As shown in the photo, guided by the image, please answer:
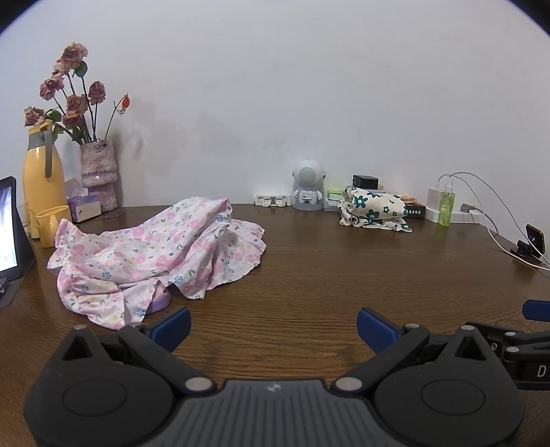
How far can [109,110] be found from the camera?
0.670 m

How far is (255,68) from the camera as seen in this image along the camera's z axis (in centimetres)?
61.2

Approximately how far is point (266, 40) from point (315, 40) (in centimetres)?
14.6

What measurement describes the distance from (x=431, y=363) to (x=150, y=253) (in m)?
0.332

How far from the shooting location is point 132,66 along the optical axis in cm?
60.9

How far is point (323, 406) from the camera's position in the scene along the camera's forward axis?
2.05 inches

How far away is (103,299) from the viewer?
0.224 meters

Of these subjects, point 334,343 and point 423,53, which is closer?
point 334,343

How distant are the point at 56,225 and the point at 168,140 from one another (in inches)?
17.40

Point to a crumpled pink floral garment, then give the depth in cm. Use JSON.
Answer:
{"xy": [155, 254], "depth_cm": 30.9}

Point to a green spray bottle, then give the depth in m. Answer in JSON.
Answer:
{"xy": [447, 206], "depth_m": 0.558}

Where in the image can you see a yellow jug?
[43, 186]

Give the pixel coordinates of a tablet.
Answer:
(10,230)

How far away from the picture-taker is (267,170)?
0.718 meters

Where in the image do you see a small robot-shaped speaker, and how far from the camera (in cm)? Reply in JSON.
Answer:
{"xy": [308, 187], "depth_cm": 67.1}

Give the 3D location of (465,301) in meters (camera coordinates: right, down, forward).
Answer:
(0.240, 0.066, 0.253)

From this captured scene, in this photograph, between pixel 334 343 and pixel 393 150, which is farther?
pixel 393 150

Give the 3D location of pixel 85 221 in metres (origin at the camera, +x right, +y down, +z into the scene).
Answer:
(-0.573, -0.086, 0.615)

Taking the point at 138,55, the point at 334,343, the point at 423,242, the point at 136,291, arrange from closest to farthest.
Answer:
the point at 334,343 → the point at 136,291 → the point at 423,242 → the point at 138,55

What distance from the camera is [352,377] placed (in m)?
0.064

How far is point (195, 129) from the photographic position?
2.261 feet

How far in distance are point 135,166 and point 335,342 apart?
827mm

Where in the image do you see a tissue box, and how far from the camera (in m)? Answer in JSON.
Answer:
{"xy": [84, 208], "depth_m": 0.607}
